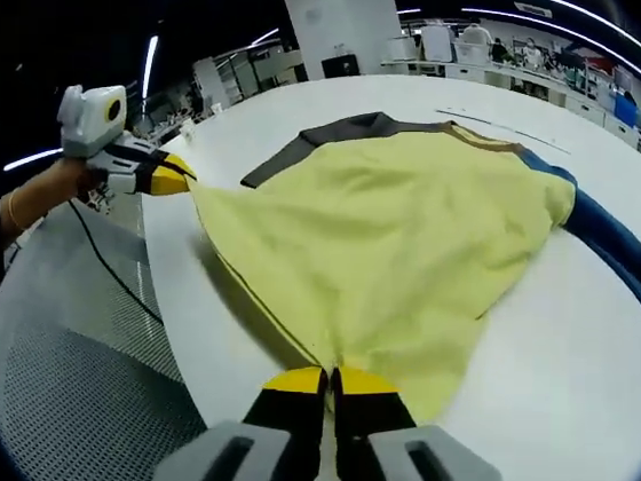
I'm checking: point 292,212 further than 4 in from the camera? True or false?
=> true
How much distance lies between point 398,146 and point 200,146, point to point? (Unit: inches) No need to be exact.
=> ~25 in
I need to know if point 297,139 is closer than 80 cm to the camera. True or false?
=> true
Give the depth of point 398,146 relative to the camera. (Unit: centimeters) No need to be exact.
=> ~30 cm
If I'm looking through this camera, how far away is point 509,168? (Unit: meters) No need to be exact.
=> ~0.21 m
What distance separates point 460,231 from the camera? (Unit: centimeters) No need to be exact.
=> ~15 cm
